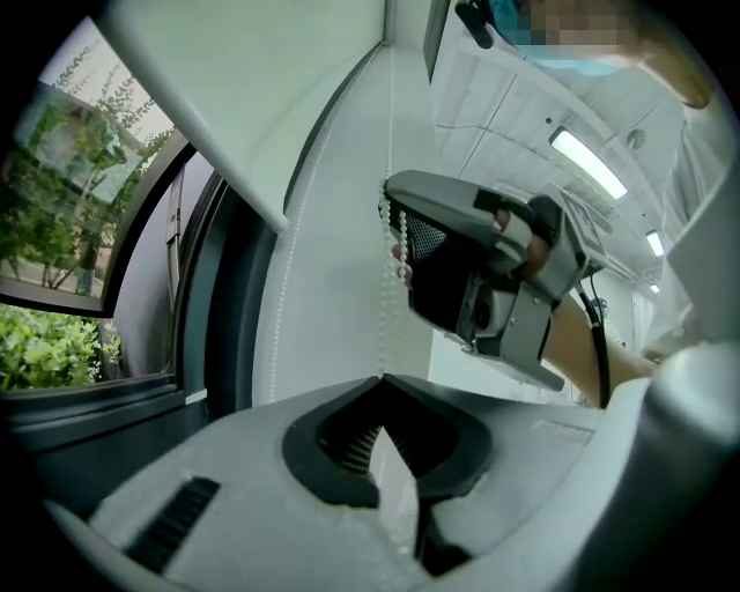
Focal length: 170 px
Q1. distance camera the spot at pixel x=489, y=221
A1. About 8.2 centimetres from the camera.

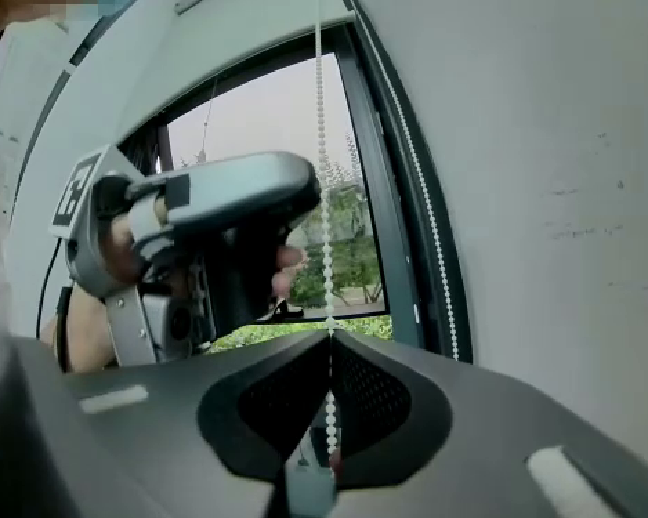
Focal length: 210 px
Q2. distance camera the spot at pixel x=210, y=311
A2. About 13.5 centimetres from the camera.

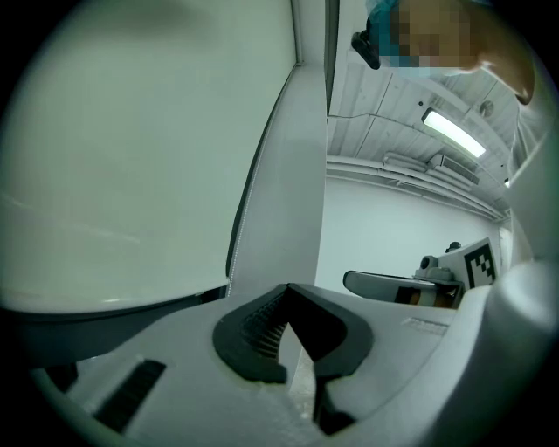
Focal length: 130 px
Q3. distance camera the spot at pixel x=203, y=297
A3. About 28.7 centimetres from the camera.

